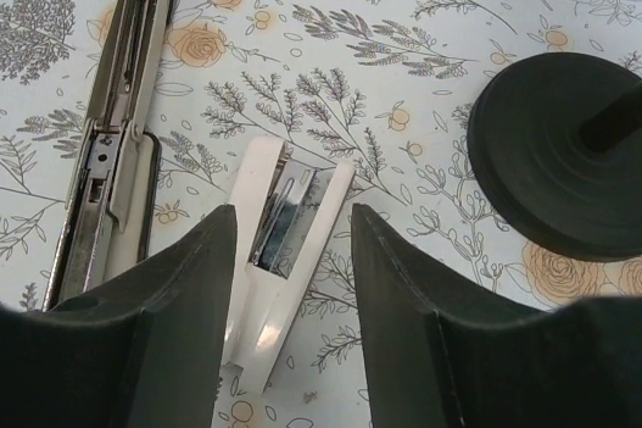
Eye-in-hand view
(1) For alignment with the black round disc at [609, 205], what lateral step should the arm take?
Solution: 14.9 cm right
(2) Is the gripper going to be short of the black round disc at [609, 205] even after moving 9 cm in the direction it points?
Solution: no
